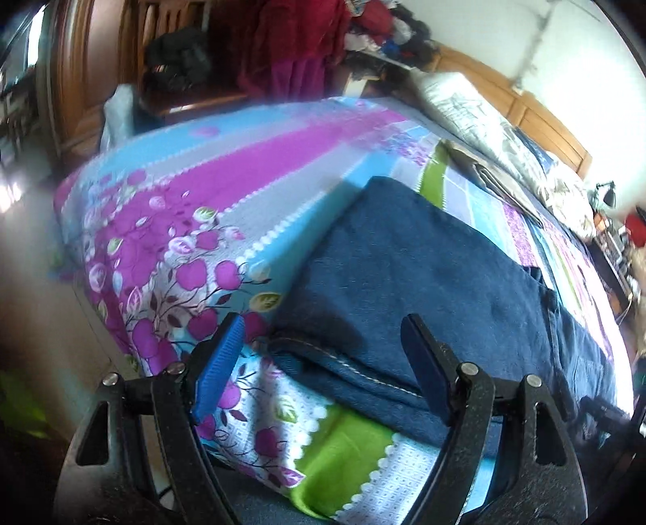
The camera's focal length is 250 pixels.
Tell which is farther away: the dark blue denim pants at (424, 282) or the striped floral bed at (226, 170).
the striped floral bed
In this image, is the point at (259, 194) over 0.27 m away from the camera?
no
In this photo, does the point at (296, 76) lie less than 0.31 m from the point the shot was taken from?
no
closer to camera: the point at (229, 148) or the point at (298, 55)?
the point at (229, 148)
